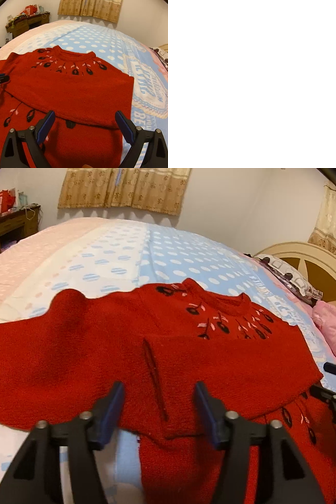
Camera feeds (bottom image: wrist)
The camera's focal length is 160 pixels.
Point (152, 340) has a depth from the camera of sixteen centimetres.
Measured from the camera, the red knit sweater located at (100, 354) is fourteen centimetres away.
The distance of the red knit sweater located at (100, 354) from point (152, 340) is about five centimetres.
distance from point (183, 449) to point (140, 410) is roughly four centimetres
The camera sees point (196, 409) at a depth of twelve centimetres.
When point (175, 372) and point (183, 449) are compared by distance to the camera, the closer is point (183, 449).
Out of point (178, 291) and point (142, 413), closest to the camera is point (142, 413).
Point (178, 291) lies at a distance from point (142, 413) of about twenty centimetres.
